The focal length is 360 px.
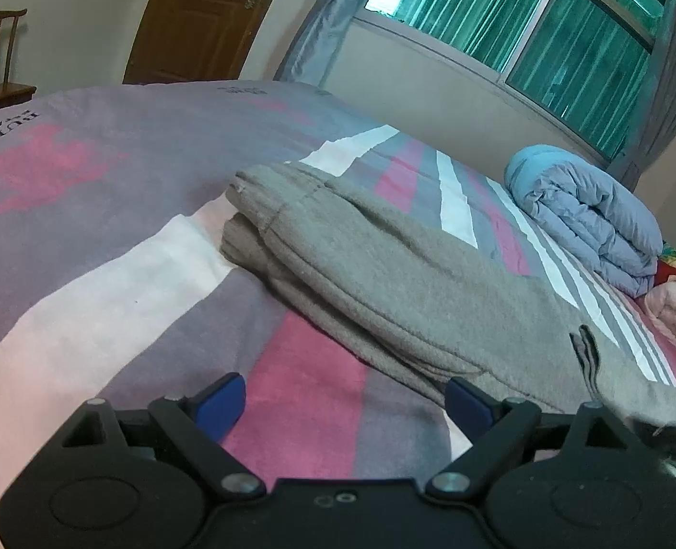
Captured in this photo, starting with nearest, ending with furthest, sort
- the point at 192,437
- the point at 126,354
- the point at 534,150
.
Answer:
the point at 192,437 → the point at 126,354 → the point at 534,150

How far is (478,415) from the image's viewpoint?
104mm

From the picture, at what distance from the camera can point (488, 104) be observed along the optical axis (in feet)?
4.685

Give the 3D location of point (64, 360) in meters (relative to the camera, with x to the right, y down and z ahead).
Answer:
(-0.109, 0.032, 0.108)

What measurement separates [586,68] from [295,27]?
1.458 metres

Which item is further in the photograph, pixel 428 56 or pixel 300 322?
pixel 428 56

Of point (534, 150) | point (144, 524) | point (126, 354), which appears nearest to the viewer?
point (144, 524)

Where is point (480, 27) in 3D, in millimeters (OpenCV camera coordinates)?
(666, -1207, 1312)

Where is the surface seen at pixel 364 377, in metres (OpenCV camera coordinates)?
(0.013, 0.052, 0.175)

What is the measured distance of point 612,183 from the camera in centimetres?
73.8

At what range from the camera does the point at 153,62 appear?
1.520 m

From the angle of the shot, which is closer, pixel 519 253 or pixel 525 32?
pixel 519 253

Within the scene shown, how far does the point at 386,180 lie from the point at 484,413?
1.398ft

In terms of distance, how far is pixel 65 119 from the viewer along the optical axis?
0.271 m

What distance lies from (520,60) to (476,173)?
0.840m

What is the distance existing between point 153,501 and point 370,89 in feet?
5.569

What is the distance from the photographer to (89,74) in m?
1.378

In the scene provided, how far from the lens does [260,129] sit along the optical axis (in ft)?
1.526

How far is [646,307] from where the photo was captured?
2.618 feet

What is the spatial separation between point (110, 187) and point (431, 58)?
5.261 feet

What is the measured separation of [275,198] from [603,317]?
56.2cm

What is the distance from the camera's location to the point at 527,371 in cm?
20.7

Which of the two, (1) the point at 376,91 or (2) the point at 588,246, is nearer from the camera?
(2) the point at 588,246
